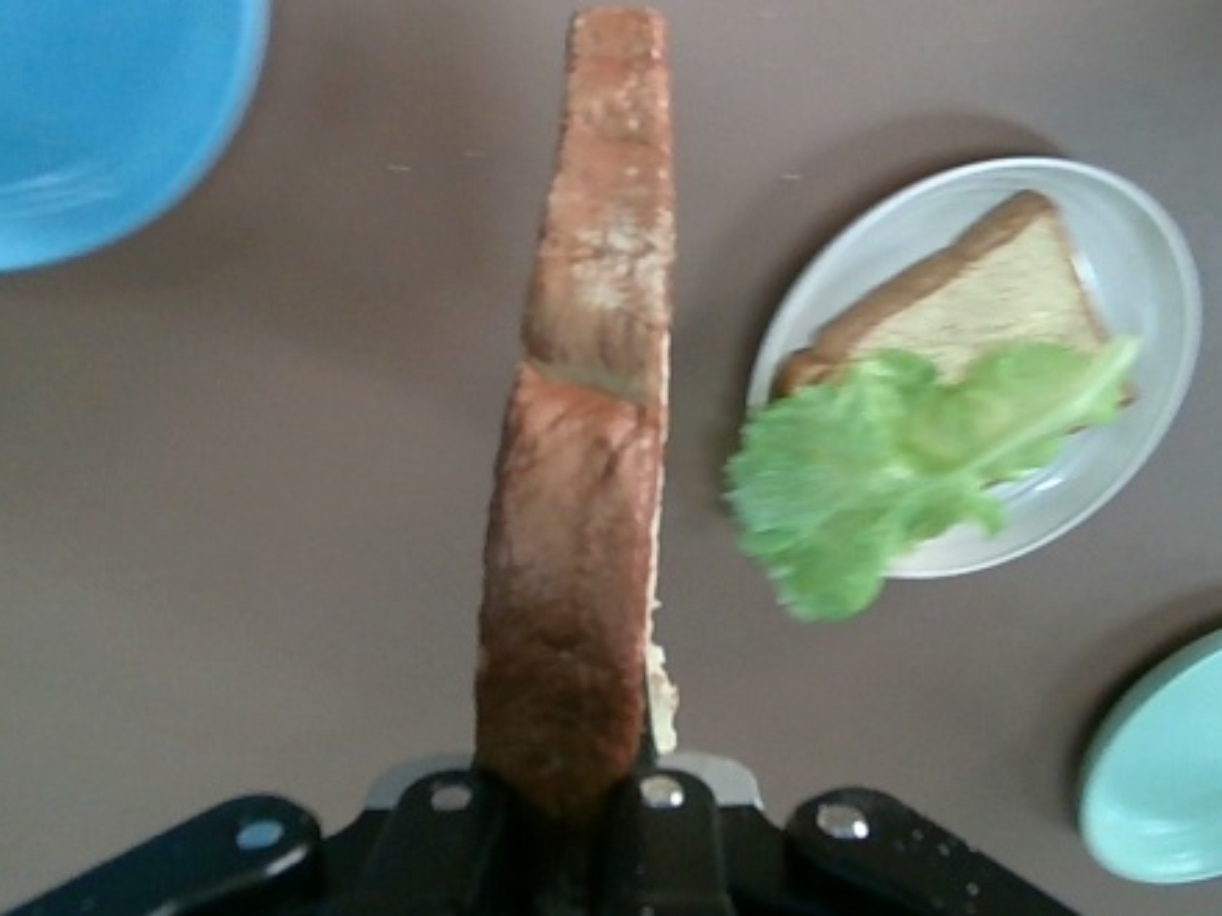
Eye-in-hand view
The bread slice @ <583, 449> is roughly 17 millimetres across.
